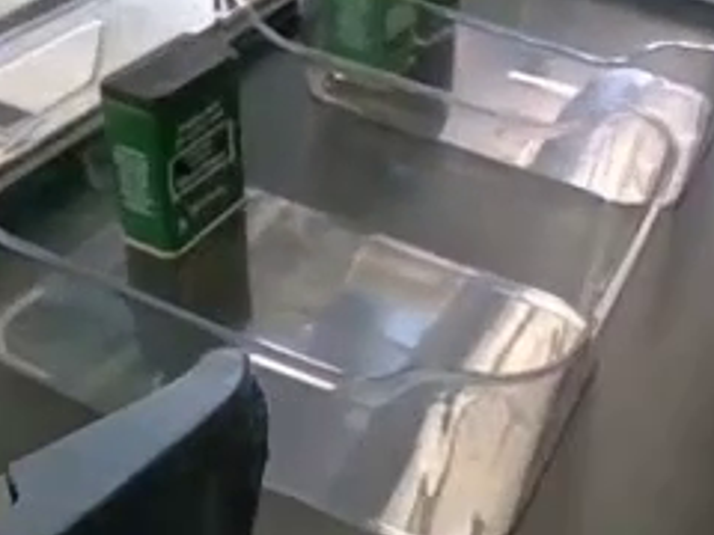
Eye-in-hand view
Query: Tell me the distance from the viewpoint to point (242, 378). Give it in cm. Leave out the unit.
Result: 10.0
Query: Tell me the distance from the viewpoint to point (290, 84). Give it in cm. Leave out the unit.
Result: 57.6
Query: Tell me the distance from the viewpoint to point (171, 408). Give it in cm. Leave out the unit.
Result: 9.3
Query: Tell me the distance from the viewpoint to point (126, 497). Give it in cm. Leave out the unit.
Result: 7.8
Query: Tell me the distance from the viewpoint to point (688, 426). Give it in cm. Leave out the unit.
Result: 38.4
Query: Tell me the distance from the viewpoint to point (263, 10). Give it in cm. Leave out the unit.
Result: 61.1
